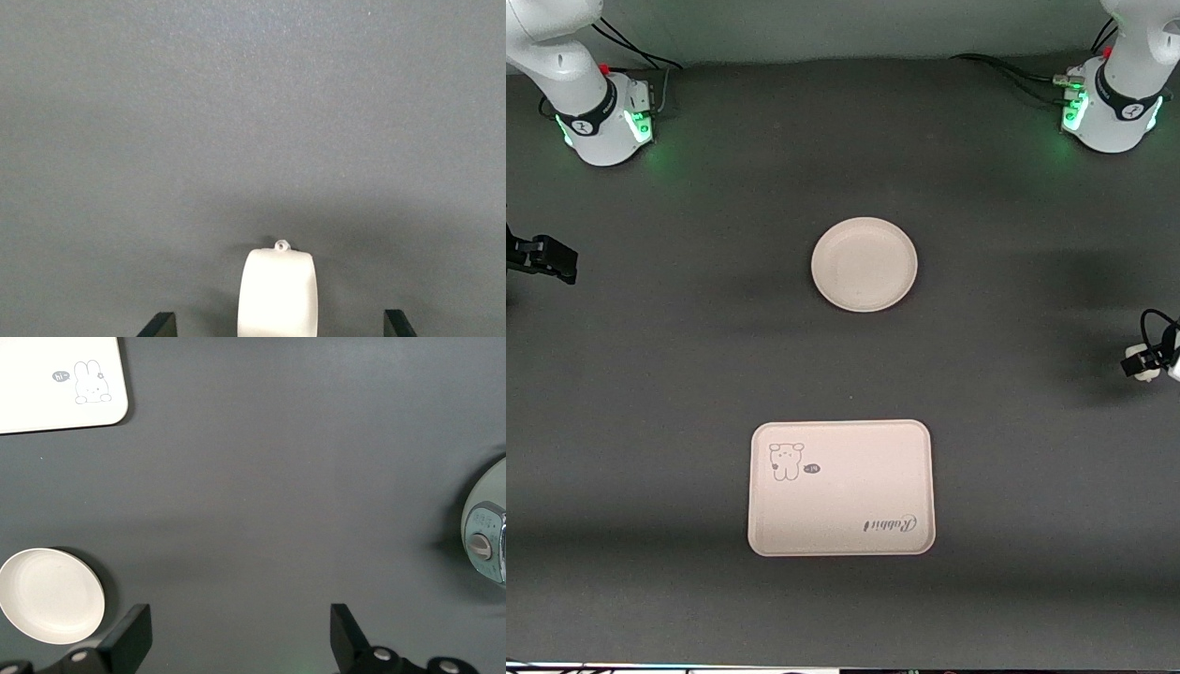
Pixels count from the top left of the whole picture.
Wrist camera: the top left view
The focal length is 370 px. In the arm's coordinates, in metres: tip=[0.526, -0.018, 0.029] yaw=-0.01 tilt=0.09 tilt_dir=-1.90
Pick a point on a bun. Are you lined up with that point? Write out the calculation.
Bun: pixel (277, 311)
Going straight down, the gripper lands at: (282, 332)
Error right in the picture: about -0.002 m
Error up in the picture: about 0.009 m
Picture right, in the arm's axes = (cos(yaw), sin(yaw)) = (cos(-0.01), sin(-0.01)) = (1.000, -0.010)
Picture up, in the arm's axes = (-sin(yaw), cos(yaw)) = (0.010, 1.000)
Move = error right * picture right + error up * picture up = -0.002 * (1.000, -0.010) + 0.009 * (0.010, 1.000) = (-0.002, 0.009) m
Target = tip + move = (0.526, -0.018) + (-0.002, 0.009) = (0.524, -0.009) m
Length of the move = sqrt((-0.002)^2 + 0.009^2) = 0.009 m
Lined up (within 0.02 m)? 0.009 < 0.02, so yes
